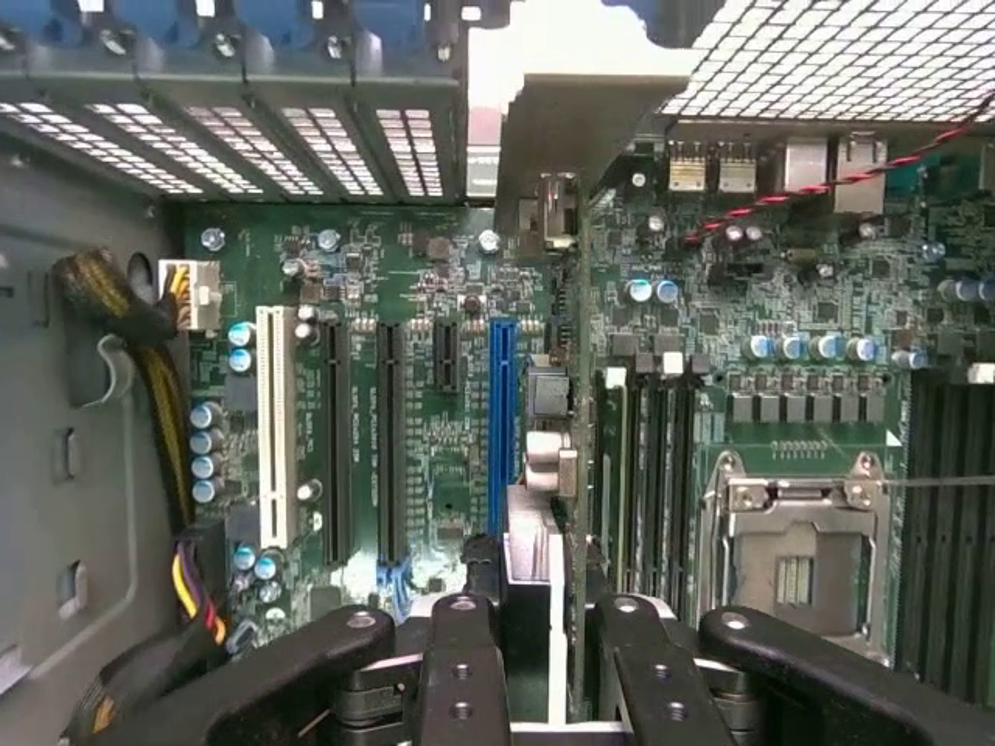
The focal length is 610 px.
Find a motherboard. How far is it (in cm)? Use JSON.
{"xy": [370, 384], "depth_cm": 22.5}
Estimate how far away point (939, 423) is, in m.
0.232
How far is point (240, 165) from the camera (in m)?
0.172
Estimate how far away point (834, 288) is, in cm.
23.0
